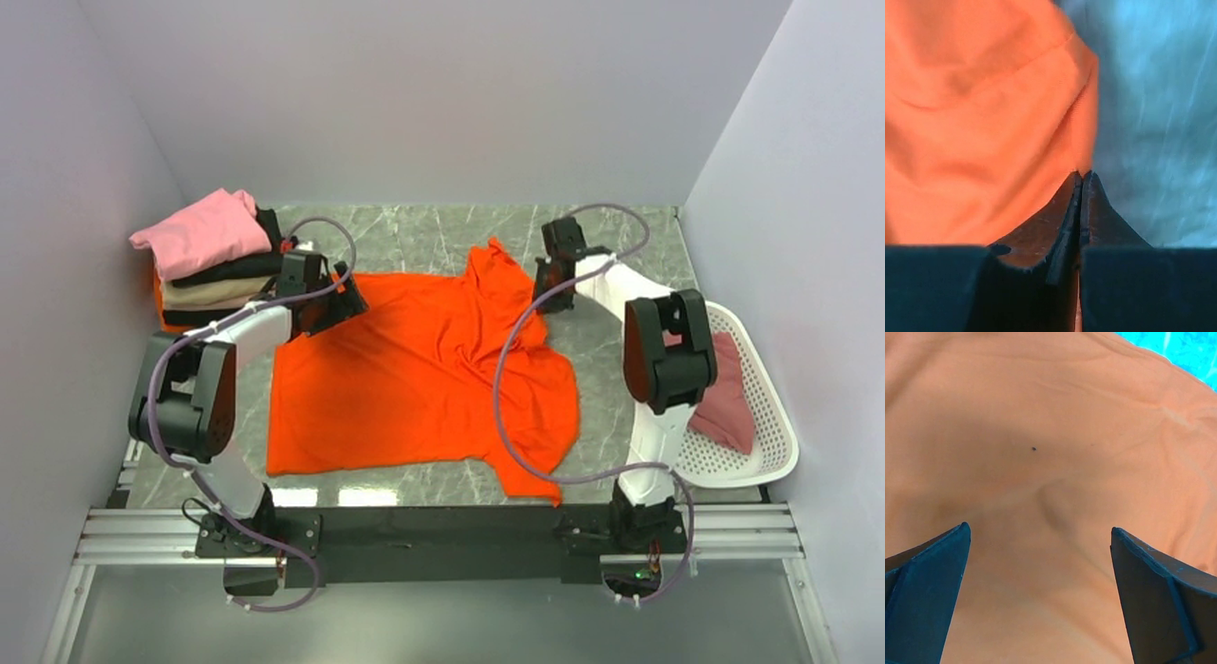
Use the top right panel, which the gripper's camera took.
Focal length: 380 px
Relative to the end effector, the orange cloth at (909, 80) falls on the left.
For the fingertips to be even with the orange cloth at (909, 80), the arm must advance 4.1cm.
